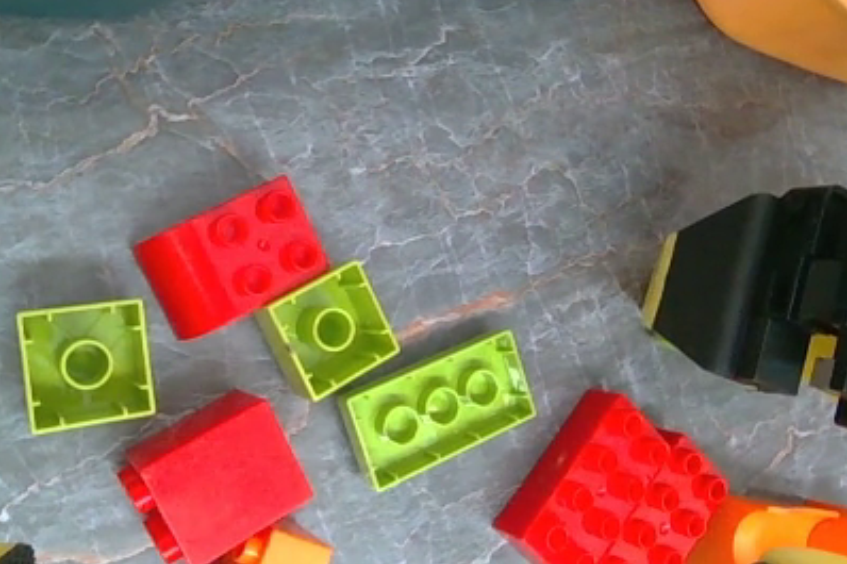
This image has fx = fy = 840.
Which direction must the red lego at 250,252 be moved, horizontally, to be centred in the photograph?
right

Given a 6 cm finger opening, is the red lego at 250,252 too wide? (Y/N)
N

